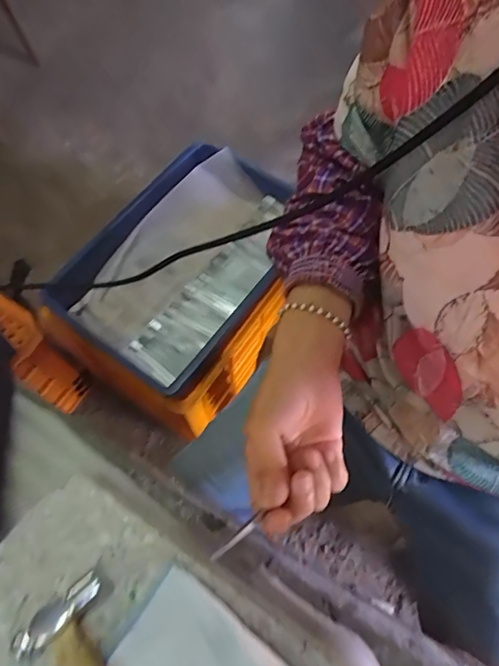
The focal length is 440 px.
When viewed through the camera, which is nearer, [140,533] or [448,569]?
[140,533]

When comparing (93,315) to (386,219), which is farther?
(93,315)

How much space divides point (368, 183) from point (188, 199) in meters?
0.486

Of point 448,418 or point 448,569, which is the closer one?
point 448,418

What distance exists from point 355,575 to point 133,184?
1.127 meters

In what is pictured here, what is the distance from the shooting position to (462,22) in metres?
0.232

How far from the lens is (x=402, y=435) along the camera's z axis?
0.431 m

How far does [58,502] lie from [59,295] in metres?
0.487

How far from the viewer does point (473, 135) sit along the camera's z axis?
9.58 inches

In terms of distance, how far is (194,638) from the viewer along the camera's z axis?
0.264 metres

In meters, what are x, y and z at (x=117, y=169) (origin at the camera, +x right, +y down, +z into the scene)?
(-0.391, -0.481, 1.310)

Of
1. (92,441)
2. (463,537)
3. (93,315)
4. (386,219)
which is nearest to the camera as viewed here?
(386,219)

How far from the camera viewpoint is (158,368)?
27.24 inches

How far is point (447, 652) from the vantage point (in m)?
0.340

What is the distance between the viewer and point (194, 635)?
265mm

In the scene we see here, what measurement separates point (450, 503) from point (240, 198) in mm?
602

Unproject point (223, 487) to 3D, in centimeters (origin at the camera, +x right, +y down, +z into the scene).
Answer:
(-2.7, 15.9, 45.1)

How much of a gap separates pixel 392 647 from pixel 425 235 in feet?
0.990

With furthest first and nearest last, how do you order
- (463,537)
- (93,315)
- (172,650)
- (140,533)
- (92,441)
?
1. (93,315)
2. (463,537)
3. (92,441)
4. (140,533)
5. (172,650)

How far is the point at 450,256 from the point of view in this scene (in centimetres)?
29.4

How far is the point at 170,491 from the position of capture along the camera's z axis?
1.215 feet

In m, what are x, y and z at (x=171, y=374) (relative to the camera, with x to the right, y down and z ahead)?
(-0.123, 0.065, 0.694)

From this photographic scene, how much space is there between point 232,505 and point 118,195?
3.461 ft
